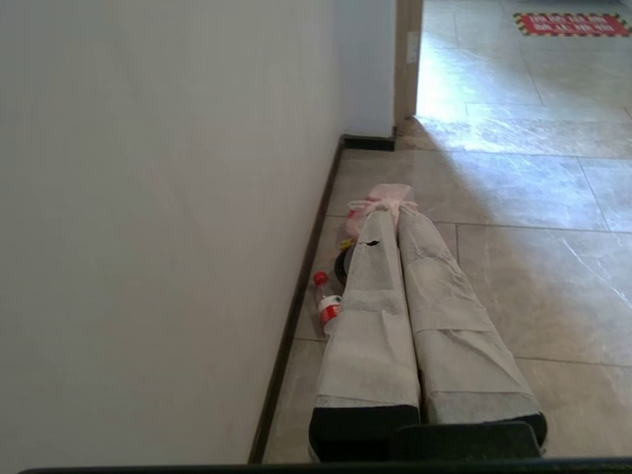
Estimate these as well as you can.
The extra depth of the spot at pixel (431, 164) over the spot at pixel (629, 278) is 41.8 cm.
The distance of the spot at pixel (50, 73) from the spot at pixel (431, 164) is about 120.3 cm.
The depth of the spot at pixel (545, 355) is 82.3 cm.
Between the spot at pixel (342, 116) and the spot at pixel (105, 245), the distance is 115.0 cm.
